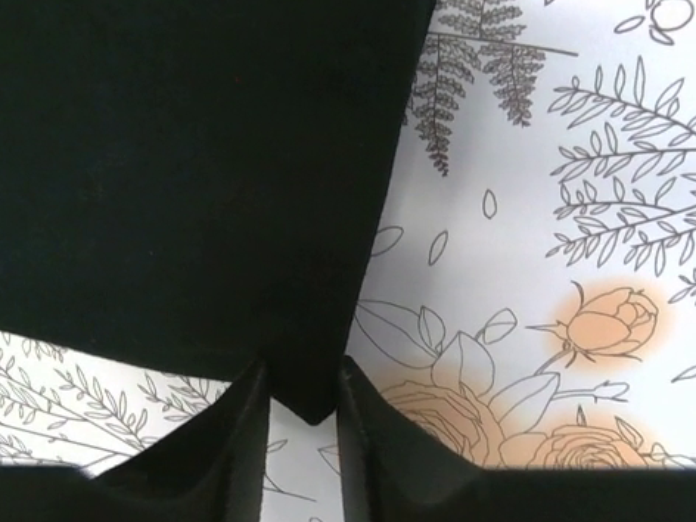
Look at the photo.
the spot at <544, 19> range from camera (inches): 4.8
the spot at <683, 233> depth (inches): 5.0
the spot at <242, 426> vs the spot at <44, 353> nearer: spot at <242, 426>
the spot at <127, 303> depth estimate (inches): 6.0
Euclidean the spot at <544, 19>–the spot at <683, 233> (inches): 2.1
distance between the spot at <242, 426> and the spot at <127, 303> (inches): 2.8
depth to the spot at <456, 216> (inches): 5.3
